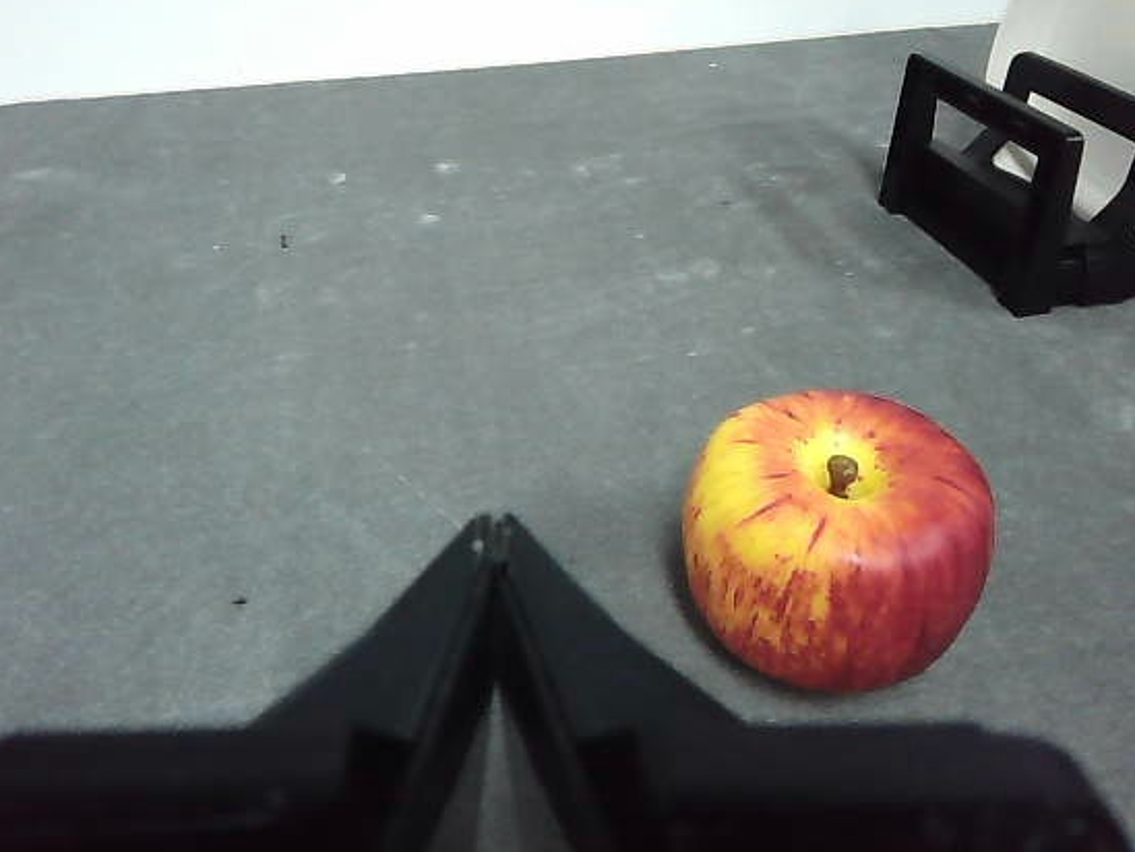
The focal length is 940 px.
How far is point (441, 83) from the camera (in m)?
0.68
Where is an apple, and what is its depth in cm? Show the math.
Position in the image: (840, 538)
Edges: (839, 391), (839, 691)
Apparent size = 691 − 391 = 300 px
True size ≈ 7.4 cm
Depth = focal length × true size ÷ apparent size = 940 × 7.4 ÷ 300 = 23.2 cm
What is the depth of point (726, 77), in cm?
66.3
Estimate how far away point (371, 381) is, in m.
0.37
